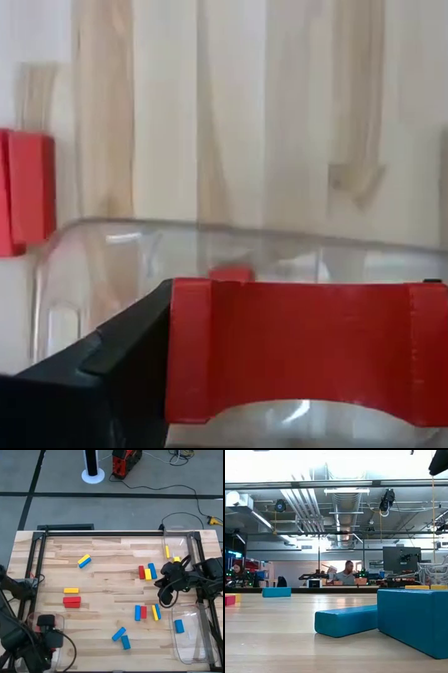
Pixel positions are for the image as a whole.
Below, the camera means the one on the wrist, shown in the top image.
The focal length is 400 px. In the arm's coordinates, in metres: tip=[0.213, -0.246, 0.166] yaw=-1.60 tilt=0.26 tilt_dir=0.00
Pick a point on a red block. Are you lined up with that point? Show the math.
Red block: pixel (310, 349)
Where the gripper would land: (305, 298)
Gap right in the picture ≈ -0.001 m
Gap up in the picture ≈ -0.005 m
Picture right, in the arm's axes = (cos(yaw), sin(yaw)) = (cos(-1.60), sin(-1.60)) = (-0.029, -1.000)
Picture up, in the arm's axes = (-sin(yaw), cos(yaw)) = (1.000, -0.029)
Move = gap right * picture right + gap up * picture up = -0.001 * (-0.029, -1.000) + (-0.005) * (1.000, -0.029) = (-0.005, 0.001) m
Target = tip + move = (0.213, -0.246) + (-0.005, 0.001) = (0.208, -0.245) m
Length of the move = sqrt((-0.005)^2 + 0.001^2) = 0.005 m
Lined up (within 0.02 m)? 0.005 < 0.02, so yes
